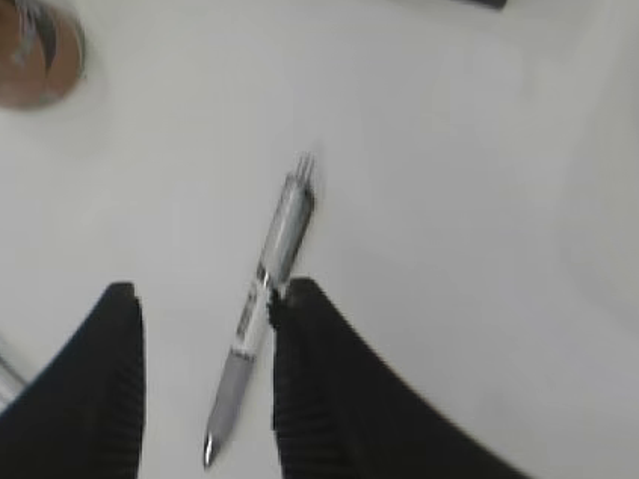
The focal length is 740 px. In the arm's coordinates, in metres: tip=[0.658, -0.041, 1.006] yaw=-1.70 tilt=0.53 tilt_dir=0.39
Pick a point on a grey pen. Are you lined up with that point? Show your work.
Grey pen: at (296, 204)
Spot straight below the gripper: (328, 215)
Gap right in the image: about -0.014 m
Gap up in the image: about 0.005 m
Image right, in the arm's axes = (cos(yaw), sin(yaw)) = (cos(-1.70), sin(-1.70)) = (-0.129, -0.992)
Image up, in the arm's axes = (-sin(yaw), cos(yaw)) = (0.992, -0.129)
Move = gap right * image right + gap up * image up = -0.014 * (-0.129, -0.992) + 0.005 * (0.992, -0.129) = (0.007, 0.013) m
Target = tip + move = (0.658, -0.041) + (0.007, 0.013) = (0.665, -0.028) m
Distance to move = sqrt(0.007^2 + 0.013^2) = 0.015 m
Lined up (within 0.02 m)? 0.015 < 0.02, so yes
